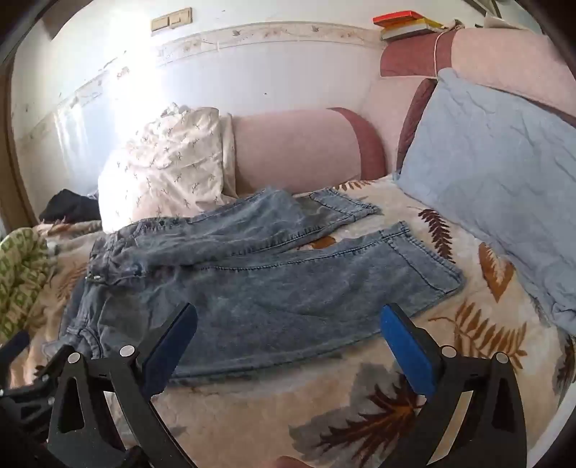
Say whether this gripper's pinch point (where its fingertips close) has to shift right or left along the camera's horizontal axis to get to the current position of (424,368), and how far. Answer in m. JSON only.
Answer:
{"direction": "right", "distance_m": 0.048}

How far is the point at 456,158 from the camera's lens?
1.174 ft

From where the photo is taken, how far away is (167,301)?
269 millimetres

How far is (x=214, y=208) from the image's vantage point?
454 mm

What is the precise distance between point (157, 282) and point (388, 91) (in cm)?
84.9

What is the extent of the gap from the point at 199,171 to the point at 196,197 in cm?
7.1

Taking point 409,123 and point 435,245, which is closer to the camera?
point 435,245

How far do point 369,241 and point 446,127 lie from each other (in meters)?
0.36

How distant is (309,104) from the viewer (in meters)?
0.72

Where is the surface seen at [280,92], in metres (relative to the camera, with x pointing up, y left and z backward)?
(0.538, 0.021, -0.679)

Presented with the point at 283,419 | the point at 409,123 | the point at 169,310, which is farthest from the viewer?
the point at 409,123

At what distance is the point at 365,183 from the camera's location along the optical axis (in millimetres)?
562

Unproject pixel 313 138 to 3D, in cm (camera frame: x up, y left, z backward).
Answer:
(27.0, -7.3, -54.3)

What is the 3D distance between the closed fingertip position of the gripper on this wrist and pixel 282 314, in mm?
135

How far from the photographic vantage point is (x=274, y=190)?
17.57 inches

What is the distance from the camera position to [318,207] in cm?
46.9

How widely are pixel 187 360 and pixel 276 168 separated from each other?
47.1 cm

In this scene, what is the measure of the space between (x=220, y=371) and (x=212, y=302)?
113 mm

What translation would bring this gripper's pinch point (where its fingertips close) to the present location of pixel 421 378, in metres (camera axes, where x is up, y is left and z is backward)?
(-0.014, -0.049, 0.071)

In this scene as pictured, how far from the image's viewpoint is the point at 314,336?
0.22m

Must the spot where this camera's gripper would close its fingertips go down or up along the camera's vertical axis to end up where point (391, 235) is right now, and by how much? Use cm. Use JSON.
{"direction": "up", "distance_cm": 4.5}

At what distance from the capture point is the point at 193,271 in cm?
30.9

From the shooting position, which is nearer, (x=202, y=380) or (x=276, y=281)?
(x=202, y=380)

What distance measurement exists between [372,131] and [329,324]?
1.950 ft

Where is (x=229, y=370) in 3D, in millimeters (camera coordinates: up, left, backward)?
(-122, 53, -177)

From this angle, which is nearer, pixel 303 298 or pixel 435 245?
pixel 303 298

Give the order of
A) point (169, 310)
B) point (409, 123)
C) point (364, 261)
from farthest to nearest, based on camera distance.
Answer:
point (409, 123)
point (364, 261)
point (169, 310)
